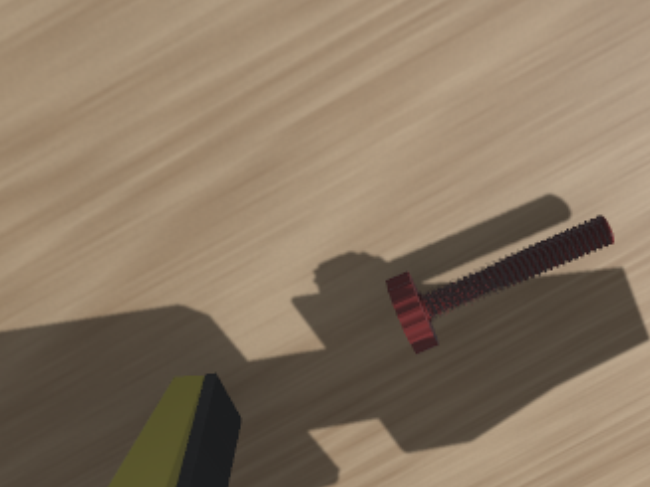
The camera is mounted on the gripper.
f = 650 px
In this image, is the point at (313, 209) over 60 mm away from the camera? Yes
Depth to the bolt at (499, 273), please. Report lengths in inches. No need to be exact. 4
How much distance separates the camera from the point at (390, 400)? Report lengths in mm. 131
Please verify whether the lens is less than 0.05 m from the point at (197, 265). No
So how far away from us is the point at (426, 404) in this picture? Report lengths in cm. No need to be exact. 13
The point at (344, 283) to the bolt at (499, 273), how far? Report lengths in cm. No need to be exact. 3
